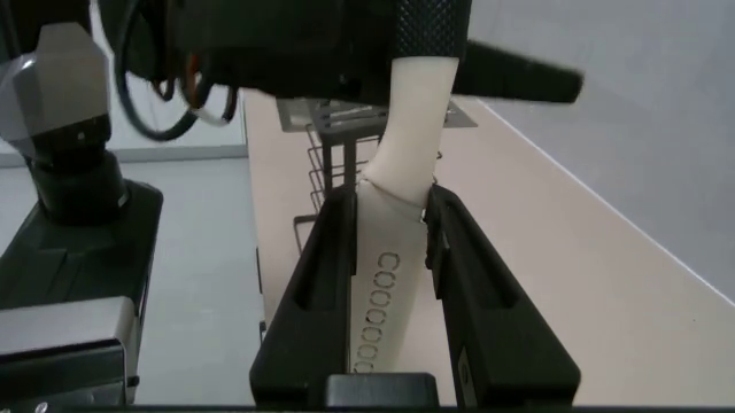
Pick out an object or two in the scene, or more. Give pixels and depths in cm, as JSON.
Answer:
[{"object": "slatted top shelf", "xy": [322, 117], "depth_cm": 32.8}]

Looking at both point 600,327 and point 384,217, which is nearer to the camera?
point 384,217

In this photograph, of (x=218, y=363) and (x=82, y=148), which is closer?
(x=82, y=148)

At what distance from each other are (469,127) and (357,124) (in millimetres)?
438

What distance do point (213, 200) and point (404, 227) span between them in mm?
1702

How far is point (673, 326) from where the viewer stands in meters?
0.392

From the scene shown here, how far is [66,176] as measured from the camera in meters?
0.391

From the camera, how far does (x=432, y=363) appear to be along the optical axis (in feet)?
1.164

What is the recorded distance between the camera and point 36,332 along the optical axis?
32.2 centimetres

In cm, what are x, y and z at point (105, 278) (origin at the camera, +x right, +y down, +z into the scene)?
(-27.2, 7.5, 38.7)

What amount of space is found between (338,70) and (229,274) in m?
1.331

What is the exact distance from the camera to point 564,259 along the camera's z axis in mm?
458

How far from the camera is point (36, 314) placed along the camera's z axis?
336 millimetres

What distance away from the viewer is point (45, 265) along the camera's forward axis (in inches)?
15.11

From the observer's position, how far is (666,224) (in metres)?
0.515

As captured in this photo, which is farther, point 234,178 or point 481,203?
point 234,178

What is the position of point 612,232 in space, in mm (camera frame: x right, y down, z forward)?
(333, 34, 498)

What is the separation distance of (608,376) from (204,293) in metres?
1.240
